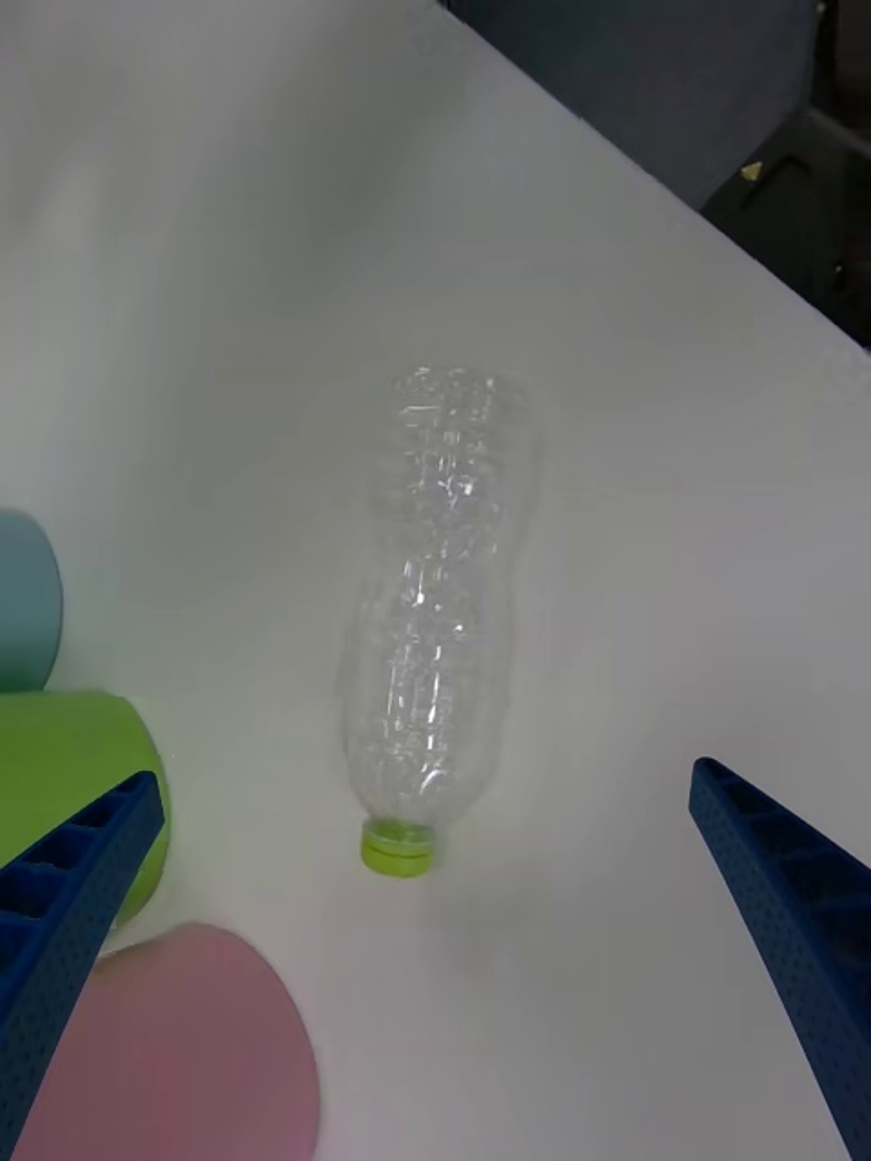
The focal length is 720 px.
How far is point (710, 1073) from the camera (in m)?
0.263
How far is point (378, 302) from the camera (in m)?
0.349
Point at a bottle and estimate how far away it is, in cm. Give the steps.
Position in the image: (427, 659)
Endpoints: (404, 877), (459, 371)
Span in pixels = √((459 − 404)² + (877 − 371)²) = 509 px
Actual span ≈ 22.0 cm
Distance = focal length × actual span / span in pixels = 720 × 22.0 / 509 = 31.1 cm
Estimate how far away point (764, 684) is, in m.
0.254
